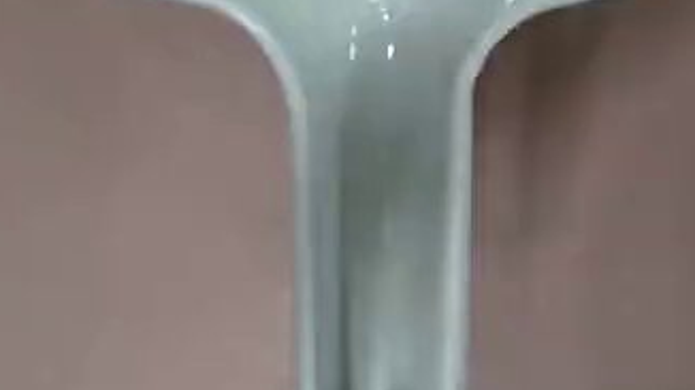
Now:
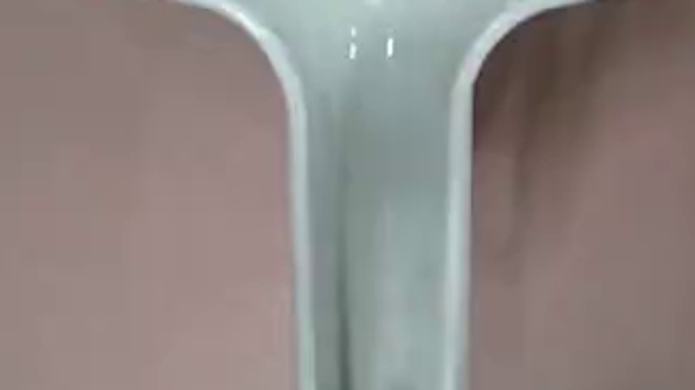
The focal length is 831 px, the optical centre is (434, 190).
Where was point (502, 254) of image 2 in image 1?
[498, 250]
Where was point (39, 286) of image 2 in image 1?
[49, 285]
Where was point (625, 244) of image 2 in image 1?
[618, 238]
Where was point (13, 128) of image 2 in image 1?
[25, 131]
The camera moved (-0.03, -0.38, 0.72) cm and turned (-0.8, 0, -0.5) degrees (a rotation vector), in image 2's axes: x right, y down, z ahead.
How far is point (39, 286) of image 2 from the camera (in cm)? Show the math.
In image 1: (49, 285)
Lens distortion: small
Corrected for the turn = (49, 285) rotated by (0.8, 0, 0.5) degrees = (49, 270)
Shift in y = 270 - 286 = -16 px
Pixels from centre = 270 - 190 = 80 px
Depth = (focal length * move down - pixels from centre * move ahead) / shift = (831 * (-0.38) - 80 * 0.72) / (-16) = (-315.78 - 57.6) / (-16) = -373.38 / (-16) = 23.3 cm
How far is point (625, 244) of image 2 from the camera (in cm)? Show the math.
In image 1: (618, 238)
Lens distortion: small
Corrected for the turn = (618, 238) rotated by (0.8, 0, 0.5) degrees = (617, 228)
Shift in y = 228 - 244 = -16 px
Pixels from centre = 228 - 190 = 38 px
Depth = (focal length * move down - pixels from centre * move ahead) / shift = (831 * (-0.38) - 38 * 0.72) / (-16) = (-315.78 - 27.36) / (-16) = -343.14 / (-16) = 21.4 cm
